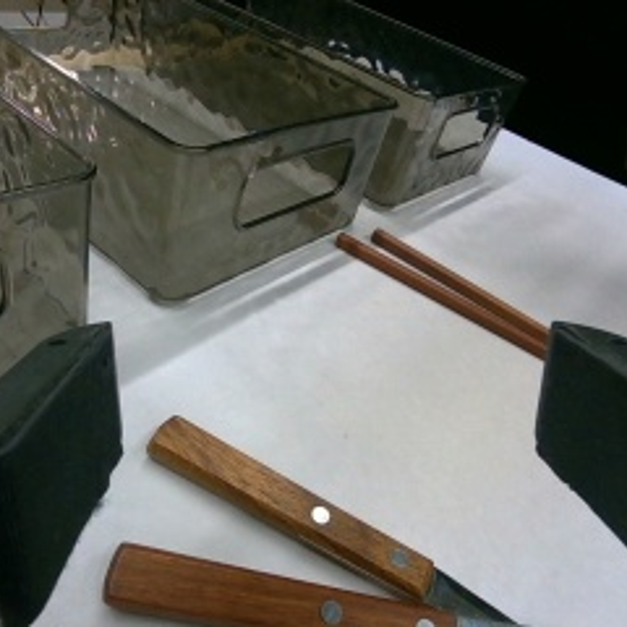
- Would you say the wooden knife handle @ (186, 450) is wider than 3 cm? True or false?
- false
